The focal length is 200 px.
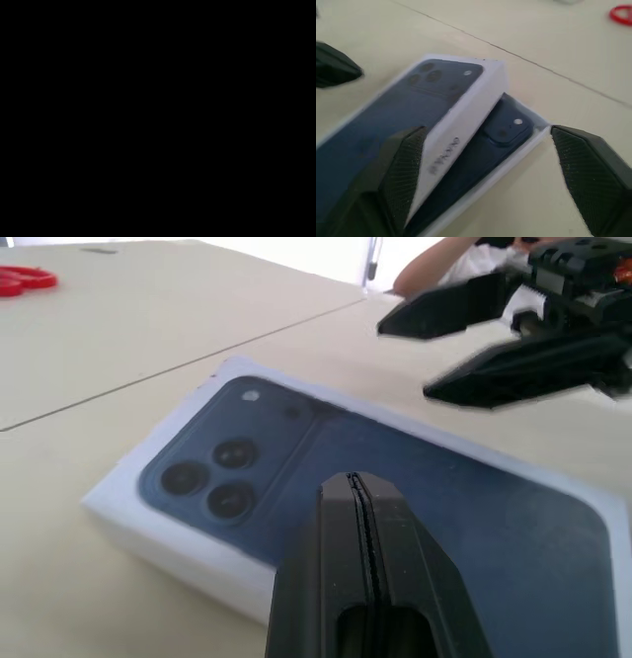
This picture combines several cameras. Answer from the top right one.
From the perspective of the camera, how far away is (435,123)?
138mm

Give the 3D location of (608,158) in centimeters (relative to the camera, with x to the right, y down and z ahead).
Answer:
(4.6, 1.4, 6.5)

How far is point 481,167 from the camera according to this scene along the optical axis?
14.3 centimetres

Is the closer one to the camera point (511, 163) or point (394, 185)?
point (394, 185)

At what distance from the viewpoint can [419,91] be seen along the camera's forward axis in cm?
17.6

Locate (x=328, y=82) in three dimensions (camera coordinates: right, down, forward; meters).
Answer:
(-0.107, -0.027, 0.145)

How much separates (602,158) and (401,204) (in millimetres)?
71

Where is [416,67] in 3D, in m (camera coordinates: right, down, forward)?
(-0.059, -0.054, 0.208)

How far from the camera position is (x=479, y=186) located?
136 millimetres

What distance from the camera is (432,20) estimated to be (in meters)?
0.356

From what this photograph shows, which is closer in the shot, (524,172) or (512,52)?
(524,172)

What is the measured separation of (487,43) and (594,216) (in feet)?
0.915

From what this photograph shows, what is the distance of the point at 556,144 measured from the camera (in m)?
0.097

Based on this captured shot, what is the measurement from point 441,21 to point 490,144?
11.34 inches

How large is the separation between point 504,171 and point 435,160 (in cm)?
5.8

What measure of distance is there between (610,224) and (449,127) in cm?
9.7

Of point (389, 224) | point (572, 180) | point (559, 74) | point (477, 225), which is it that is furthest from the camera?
point (559, 74)

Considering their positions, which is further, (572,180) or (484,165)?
(484,165)

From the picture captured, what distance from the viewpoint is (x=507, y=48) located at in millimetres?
291

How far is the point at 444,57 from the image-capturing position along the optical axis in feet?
0.684

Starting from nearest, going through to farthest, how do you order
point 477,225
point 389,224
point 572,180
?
point 389,224, point 572,180, point 477,225

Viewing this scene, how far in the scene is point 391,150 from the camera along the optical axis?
2.68 inches

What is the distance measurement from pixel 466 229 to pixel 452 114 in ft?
0.258
